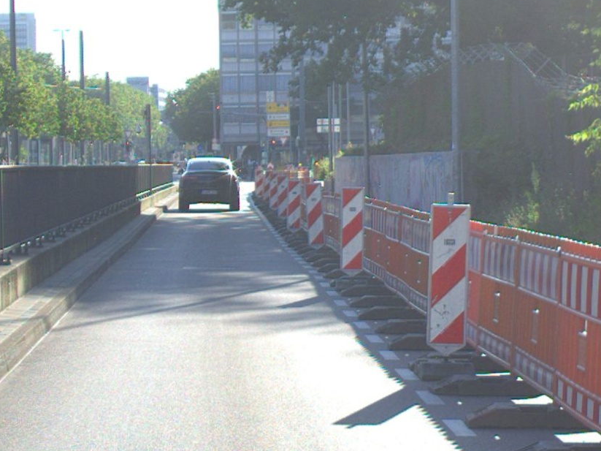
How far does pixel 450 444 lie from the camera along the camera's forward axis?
14.1 meters

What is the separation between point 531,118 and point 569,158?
6083 millimetres

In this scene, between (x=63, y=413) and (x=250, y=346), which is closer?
(x=63, y=413)

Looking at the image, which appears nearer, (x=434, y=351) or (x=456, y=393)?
(x=456, y=393)

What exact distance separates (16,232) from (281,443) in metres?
11.3

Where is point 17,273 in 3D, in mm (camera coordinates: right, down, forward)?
(-2644, 441, 23407)

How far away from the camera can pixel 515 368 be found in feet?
63.1

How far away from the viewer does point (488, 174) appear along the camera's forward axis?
152ft

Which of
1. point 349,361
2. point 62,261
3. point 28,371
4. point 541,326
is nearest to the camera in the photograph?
point 541,326

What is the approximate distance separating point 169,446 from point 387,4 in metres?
57.5

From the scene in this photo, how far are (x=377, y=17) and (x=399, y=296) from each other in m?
42.0

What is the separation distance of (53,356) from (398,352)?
290 centimetres

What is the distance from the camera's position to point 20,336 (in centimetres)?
2007

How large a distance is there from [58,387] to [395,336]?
20.0 feet

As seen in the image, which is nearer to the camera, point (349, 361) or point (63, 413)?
point (63, 413)

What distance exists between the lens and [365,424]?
50.0 ft

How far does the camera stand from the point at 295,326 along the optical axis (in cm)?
2426

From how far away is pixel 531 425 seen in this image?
14.9 meters

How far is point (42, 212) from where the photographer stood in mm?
28570

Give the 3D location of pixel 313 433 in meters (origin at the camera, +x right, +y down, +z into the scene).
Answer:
(0.08, 1.20, 14.53)

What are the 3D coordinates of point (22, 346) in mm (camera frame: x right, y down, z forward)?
(-2140, 921, 19208)

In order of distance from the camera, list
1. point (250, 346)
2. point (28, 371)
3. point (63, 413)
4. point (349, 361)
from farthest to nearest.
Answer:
point (250, 346)
point (349, 361)
point (28, 371)
point (63, 413)

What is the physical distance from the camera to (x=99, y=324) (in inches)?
950
